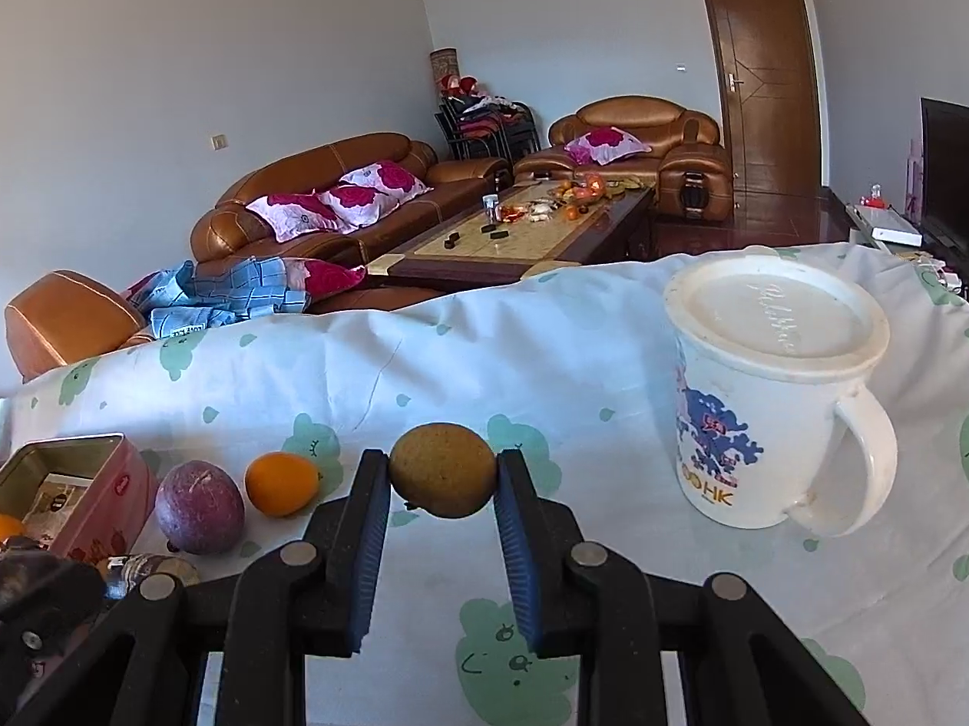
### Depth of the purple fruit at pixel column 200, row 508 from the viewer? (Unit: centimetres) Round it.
20 cm.

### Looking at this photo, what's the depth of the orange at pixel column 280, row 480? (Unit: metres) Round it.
0.23 m.

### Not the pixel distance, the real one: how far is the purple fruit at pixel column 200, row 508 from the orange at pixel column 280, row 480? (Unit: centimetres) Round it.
5 cm.

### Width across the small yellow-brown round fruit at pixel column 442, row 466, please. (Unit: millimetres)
26 mm.

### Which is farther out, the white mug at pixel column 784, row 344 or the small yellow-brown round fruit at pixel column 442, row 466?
The white mug.

